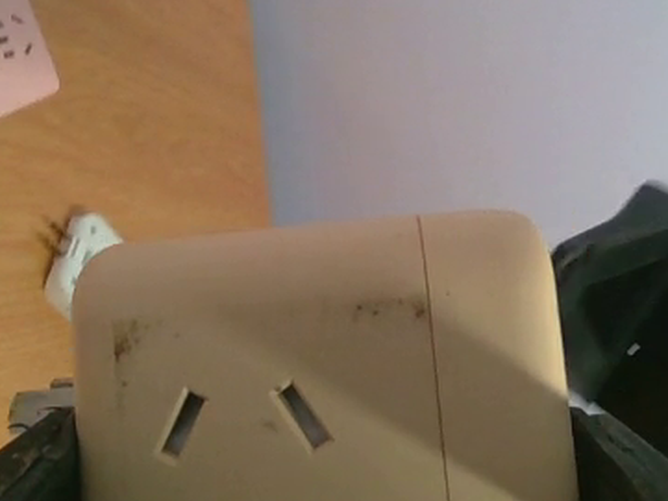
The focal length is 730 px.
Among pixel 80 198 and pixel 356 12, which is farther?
pixel 356 12

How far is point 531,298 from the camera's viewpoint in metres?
0.085

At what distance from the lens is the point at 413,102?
81.3 cm

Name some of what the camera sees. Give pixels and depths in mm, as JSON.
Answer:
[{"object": "beige cube socket", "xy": [335, 440], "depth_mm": 83}]

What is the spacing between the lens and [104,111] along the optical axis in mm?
520

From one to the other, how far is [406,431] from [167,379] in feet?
0.091

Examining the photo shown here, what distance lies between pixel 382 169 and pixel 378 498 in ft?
2.463

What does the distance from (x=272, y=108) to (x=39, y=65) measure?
54.6 centimetres

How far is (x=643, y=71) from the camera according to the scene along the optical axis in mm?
743

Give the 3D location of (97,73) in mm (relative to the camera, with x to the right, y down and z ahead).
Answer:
(-172, -129, 516)

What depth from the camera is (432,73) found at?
0.809 meters

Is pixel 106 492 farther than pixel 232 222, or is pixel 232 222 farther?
pixel 232 222

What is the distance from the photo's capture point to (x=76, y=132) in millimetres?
486

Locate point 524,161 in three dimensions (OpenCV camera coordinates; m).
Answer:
(0.205, -0.096, 0.777)

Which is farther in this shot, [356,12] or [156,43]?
[356,12]

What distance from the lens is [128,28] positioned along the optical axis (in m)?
0.565

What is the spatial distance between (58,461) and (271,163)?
0.785 meters

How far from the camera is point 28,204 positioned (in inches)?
17.02
